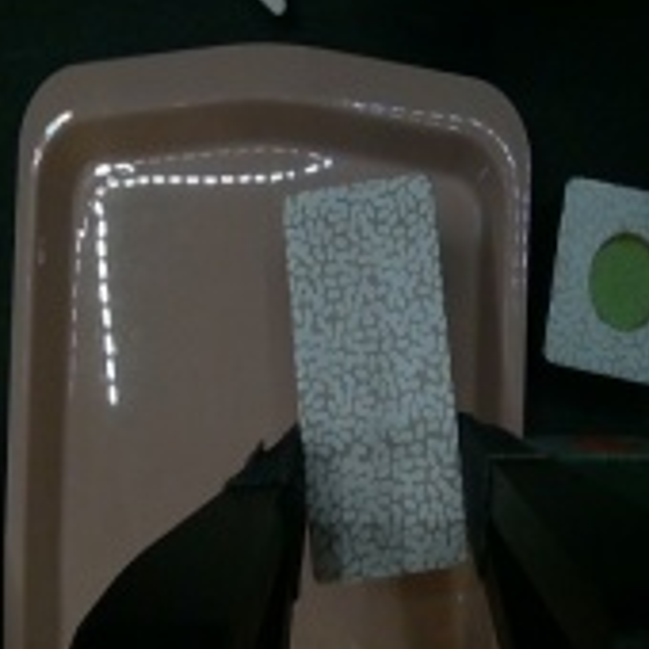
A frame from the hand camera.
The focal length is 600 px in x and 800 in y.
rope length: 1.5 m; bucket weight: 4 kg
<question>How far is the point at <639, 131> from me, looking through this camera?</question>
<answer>173 mm</answer>
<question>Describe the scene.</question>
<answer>A gripper with dark fingers holds a pale rectangular block with a crackled pattern over a shiny pinkish-brown tray. To the right is another piece with a similar pattern and a green oval on it. The surface around them is very dark.</answer>
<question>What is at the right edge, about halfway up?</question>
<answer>It is a pale, crackle-patterned piece with a green oval on it.</answer>
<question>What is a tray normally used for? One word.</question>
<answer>Carrying</answer>
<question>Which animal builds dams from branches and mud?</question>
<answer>The beaver</answer>
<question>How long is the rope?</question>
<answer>The rope is 1.5 m long.</answer>
